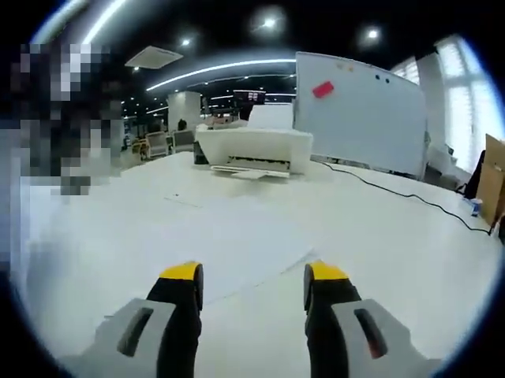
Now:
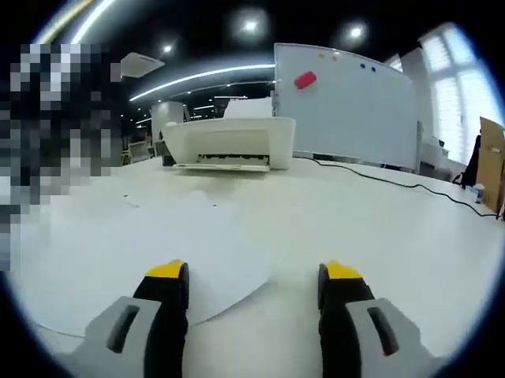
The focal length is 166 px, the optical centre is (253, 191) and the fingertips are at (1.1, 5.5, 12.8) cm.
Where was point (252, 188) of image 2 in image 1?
[274, 191]
